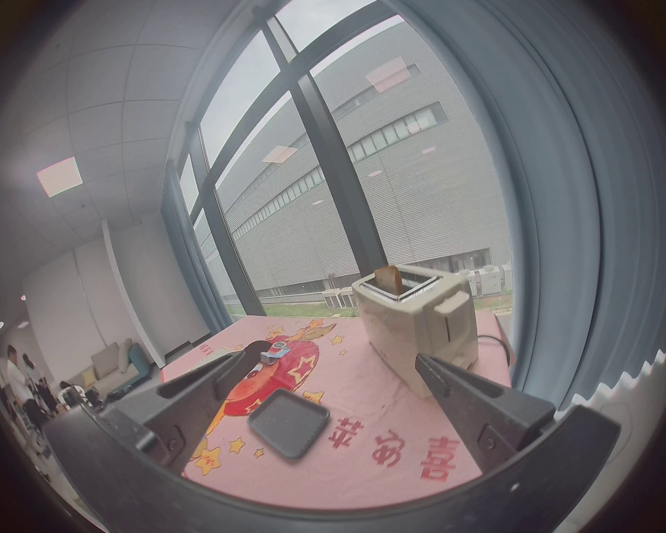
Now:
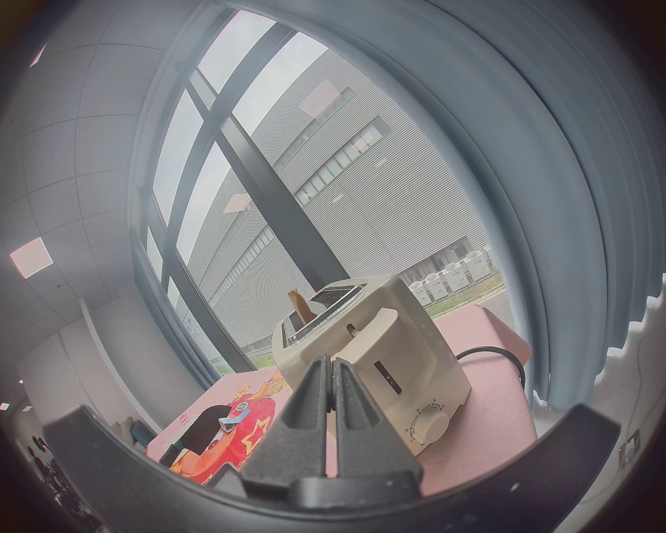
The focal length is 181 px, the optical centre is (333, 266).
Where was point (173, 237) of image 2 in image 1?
[215, 176]
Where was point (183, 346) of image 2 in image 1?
[200, 279]
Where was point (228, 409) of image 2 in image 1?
[268, 346]
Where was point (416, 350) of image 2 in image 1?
[464, 322]
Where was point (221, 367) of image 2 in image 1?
[230, 306]
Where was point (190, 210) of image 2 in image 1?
[242, 154]
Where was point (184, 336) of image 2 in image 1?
[202, 270]
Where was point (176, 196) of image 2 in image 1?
[227, 137]
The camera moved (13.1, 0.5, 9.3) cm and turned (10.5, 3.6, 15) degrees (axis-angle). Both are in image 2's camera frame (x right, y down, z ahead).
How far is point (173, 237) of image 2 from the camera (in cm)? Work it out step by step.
In image 1: (215, 176)
Lens distortion: too large to triangulate
Estimated depth ≈ 129.3 cm
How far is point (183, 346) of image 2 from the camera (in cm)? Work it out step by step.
In image 1: (200, 279)
Lens distortion: too large to triangulate
Estimated depth ≈ 165.8 cm
